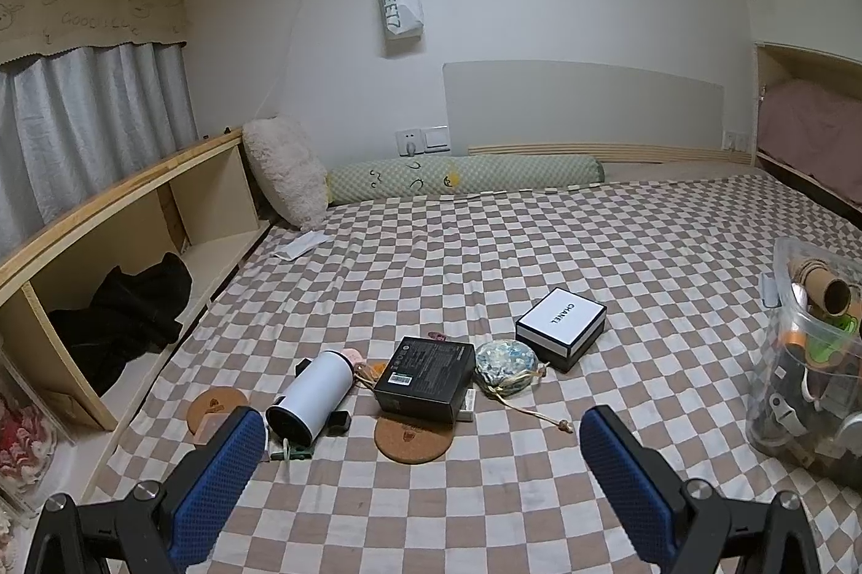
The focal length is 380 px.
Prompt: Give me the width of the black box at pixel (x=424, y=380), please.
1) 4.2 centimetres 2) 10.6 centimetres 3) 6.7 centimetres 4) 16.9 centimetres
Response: 2

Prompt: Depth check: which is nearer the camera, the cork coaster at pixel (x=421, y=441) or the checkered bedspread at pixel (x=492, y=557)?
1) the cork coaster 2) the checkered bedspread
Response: 2

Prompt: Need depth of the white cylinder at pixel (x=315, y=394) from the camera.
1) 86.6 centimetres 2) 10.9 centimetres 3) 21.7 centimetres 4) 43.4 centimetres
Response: 4

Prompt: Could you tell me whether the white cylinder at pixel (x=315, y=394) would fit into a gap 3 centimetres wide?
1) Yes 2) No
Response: 2

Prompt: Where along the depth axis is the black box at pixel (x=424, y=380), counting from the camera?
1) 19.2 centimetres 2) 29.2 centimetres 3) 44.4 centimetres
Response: 3

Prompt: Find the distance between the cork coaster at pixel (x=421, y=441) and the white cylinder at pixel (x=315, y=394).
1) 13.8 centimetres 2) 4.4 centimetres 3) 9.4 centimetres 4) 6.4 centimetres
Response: 1

